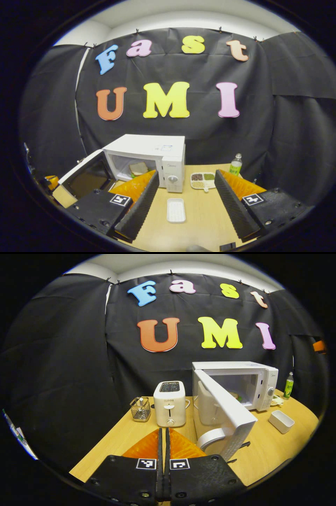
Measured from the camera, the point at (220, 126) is 763 millimetres away.
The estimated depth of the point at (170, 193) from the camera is 466 millimetres.
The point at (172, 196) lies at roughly 445 millimetres from the camera.
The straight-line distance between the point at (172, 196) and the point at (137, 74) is 967 millimetres.
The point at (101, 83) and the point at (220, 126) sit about 1119 millimetres from each other.
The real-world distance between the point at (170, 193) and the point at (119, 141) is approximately 441 millimetres.
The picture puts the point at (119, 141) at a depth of 622 millimetres.
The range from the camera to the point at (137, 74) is 796 millimetres.
